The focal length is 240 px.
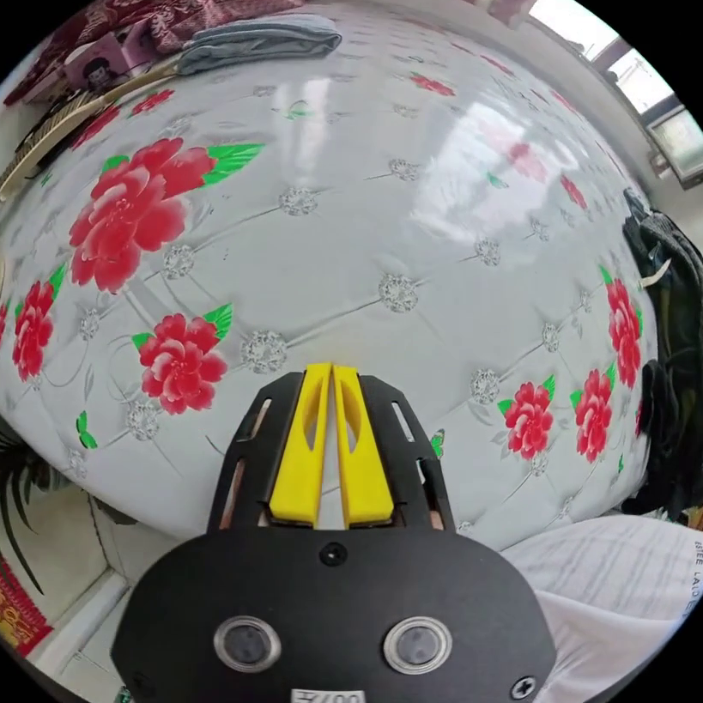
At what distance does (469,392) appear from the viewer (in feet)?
0.61

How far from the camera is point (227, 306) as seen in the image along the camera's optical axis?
0.534 feet

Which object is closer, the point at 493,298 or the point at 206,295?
the point at 206,295

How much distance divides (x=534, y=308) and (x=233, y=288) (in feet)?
0.93

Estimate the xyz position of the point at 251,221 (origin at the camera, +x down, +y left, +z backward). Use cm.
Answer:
(-10.8, 8.0, -17.2)

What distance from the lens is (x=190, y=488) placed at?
137mm

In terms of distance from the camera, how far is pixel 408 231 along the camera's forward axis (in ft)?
0.64

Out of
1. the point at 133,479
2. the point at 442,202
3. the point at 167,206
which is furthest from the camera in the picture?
the point at 442,202

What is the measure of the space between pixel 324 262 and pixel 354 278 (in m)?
0.03

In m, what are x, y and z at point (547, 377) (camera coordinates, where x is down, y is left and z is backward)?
(0.024, -0.207, -0.206)

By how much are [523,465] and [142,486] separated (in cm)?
34.8

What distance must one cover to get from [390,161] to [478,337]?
193 mm

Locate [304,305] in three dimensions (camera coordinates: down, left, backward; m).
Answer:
(-0.034, 0.034, -0.173)

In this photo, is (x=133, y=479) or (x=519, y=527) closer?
(x=133, y=479)

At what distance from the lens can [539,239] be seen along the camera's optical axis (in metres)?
0.23

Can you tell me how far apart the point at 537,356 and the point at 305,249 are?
243 mm

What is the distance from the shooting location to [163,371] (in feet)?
0.48

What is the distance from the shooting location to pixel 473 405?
0.611ft

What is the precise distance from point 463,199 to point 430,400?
0.21 meters

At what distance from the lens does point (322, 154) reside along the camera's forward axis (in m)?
0.19

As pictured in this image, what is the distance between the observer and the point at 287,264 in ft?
0.57

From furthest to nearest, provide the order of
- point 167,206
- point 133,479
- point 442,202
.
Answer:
point 442,202 > point 167,206 > point 133,479

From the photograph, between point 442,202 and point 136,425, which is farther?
point 442,202
